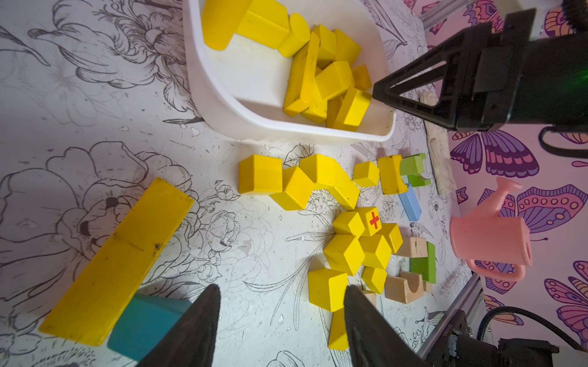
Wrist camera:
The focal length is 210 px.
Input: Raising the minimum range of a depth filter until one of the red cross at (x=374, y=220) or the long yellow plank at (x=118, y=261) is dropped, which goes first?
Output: the long yellow plank
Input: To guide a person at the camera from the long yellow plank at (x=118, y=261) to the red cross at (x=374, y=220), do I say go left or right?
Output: right
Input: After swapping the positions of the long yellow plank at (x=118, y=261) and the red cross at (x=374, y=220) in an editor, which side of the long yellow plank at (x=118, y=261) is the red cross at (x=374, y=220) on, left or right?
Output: left
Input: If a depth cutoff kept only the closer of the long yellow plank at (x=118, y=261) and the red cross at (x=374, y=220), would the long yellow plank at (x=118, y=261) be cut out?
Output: no
